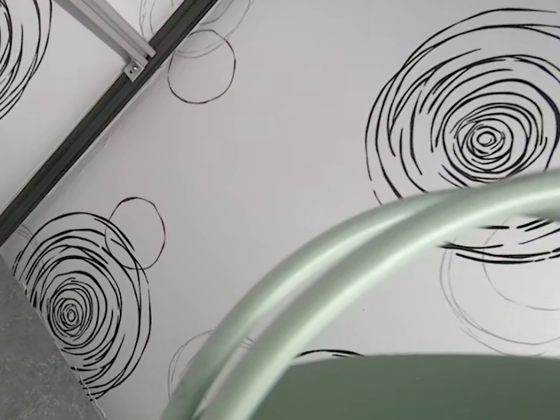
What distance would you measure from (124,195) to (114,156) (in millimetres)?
71

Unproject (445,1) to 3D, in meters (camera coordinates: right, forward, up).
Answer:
(0.211, 0.819, 0.264)

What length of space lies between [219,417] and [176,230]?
0.790 metres

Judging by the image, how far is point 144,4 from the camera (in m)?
0.796

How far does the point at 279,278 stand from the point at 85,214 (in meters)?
0.864

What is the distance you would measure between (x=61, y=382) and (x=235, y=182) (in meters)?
0.410

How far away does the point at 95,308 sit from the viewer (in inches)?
33.62

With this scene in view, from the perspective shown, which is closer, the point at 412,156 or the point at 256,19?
the point at 412,156

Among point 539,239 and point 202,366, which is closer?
point 202,366

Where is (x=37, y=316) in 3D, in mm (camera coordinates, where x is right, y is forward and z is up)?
(-416, 802, -170)

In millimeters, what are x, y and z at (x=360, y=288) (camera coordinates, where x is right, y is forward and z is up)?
(11, 81, -11)

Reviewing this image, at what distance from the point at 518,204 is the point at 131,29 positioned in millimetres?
784

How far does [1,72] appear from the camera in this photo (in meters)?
0.667

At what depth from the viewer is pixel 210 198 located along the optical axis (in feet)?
2.768

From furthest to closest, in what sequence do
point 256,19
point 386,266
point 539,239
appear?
point 256,19
point 539,239
point 386,266

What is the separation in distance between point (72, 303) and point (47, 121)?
0.305 meters

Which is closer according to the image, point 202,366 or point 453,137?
point 202,366

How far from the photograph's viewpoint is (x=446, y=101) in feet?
2.628

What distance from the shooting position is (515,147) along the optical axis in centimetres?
77.9

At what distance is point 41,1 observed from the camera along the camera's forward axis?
64.5cm

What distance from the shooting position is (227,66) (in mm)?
868

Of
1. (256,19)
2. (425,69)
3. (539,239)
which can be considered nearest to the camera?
(539,239)

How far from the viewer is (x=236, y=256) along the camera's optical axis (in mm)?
824
